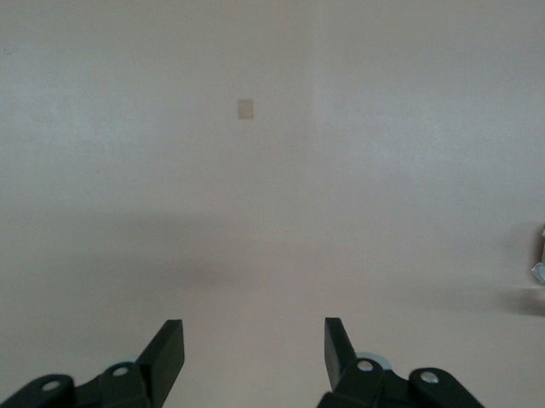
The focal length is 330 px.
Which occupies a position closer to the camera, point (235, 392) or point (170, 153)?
point (170, 153)

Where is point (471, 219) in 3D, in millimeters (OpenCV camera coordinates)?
(306, 19, 512)

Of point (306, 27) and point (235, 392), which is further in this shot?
point (235, 392)

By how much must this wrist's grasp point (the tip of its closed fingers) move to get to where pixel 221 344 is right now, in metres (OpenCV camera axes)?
(-0.078, 0.165, 0.380)

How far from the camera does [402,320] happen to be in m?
0.532

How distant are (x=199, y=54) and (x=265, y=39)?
101mm

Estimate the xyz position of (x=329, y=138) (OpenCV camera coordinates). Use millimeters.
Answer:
(83, -106, 503)

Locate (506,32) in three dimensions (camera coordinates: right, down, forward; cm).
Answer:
(33.8, -25.7, 48.0)

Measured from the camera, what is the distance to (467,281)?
52.3 centimetres

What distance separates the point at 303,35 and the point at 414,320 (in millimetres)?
479

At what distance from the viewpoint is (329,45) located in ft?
1.600

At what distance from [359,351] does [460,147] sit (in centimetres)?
36.1

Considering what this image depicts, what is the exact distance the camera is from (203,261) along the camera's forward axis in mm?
529

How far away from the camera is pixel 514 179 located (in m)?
0.503

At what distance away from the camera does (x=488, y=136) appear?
19.56 inches

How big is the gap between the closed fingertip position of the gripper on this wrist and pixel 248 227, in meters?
0.360

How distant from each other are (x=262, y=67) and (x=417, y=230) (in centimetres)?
34.7

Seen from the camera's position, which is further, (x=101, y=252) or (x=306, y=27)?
(x=101, y=252)

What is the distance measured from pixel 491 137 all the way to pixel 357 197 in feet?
0.729

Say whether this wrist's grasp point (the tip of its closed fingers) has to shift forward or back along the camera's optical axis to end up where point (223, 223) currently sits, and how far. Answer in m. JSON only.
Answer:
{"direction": "forward", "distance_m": 0.357}

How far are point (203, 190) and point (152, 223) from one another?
98mm

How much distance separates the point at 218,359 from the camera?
1.795 ft

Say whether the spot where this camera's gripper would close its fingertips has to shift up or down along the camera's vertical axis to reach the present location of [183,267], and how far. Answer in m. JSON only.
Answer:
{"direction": "down", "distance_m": 0.034}

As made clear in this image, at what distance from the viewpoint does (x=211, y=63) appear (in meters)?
0.495

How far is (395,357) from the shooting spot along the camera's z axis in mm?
539
